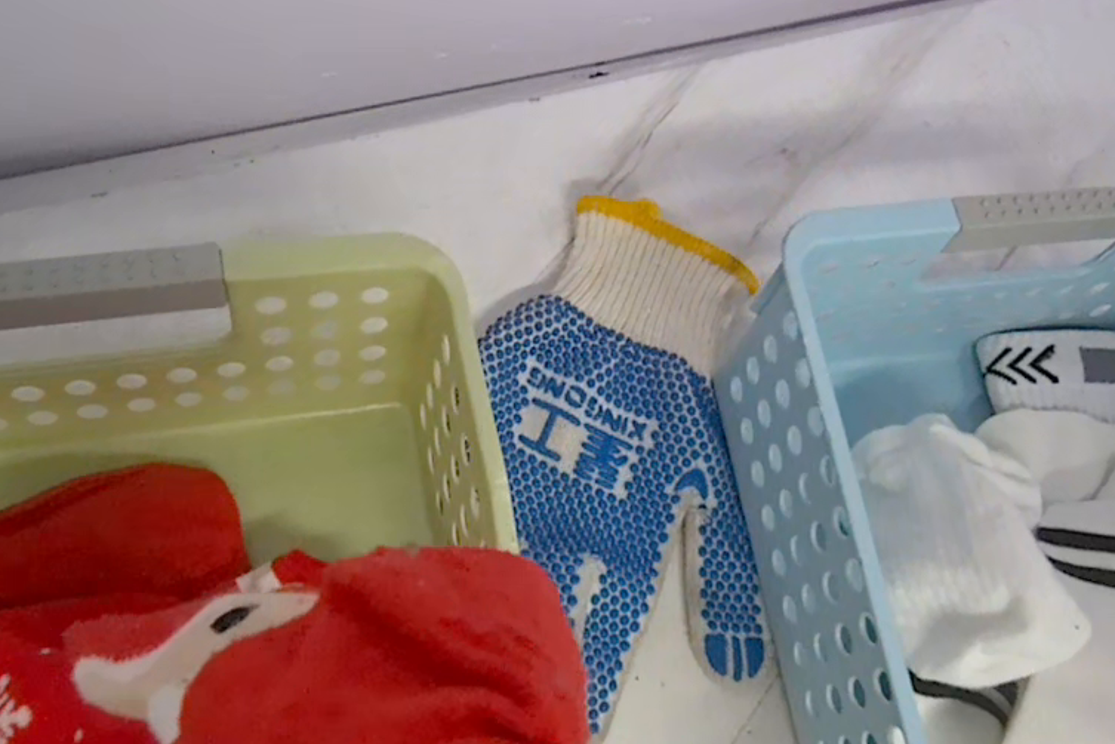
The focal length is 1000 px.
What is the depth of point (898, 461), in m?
0.341
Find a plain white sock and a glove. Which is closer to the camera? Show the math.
Plain white sock: pixel (986, 618), depth ≈ 29.6 cm
Glove: pixel (601, 353), depth ≈ 36.8 cm
Depths: 29.6 < 36.8
Answer: plain white sock
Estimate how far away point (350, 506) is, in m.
0.338
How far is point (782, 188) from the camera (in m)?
0.417
